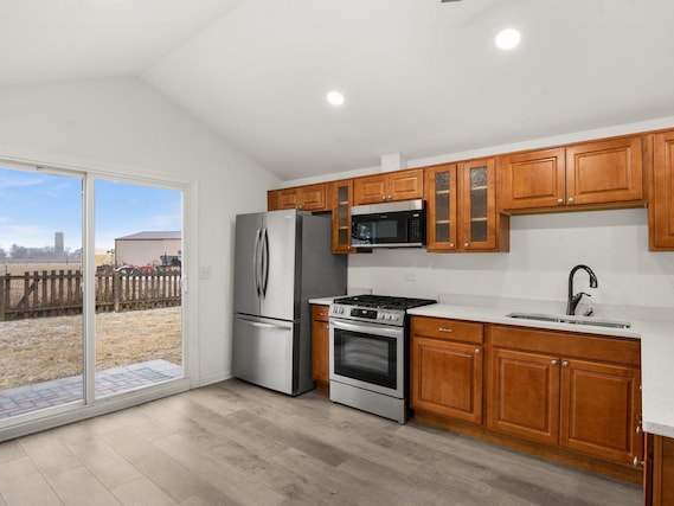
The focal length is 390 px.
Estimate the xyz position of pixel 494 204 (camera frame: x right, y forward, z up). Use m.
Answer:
(1.28, 3.13, 0.39)

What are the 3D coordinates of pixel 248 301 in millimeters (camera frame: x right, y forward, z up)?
(-957, 4194, -523)

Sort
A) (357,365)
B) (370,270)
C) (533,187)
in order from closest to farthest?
(533,187) → (357,365) → (370,270)

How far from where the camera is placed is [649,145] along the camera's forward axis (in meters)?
2.51

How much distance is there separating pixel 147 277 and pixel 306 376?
1.85 metres

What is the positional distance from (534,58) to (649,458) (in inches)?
93.2

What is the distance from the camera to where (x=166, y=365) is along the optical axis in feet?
13.3

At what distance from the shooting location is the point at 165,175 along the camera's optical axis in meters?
3.85

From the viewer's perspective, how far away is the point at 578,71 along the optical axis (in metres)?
2.52

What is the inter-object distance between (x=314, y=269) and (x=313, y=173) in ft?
4.26

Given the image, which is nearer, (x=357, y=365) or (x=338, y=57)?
(x=338, y=57)

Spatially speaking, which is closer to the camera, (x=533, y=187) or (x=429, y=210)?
(x=533, y=187)

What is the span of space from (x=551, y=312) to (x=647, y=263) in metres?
0.73

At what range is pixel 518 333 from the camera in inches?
106

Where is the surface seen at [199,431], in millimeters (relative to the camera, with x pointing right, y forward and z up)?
(-1074, 3047, -1398)

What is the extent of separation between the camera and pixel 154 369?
3981 millimetres

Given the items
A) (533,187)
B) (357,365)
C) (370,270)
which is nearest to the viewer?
(533,187)

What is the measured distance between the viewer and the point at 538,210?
3.01 meters

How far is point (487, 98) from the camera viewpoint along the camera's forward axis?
2.93 m

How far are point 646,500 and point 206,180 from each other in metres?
4.13

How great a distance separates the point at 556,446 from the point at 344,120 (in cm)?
306

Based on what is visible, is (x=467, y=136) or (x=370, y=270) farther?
(x=370, y=270)

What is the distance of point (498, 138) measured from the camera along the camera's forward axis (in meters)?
3.29
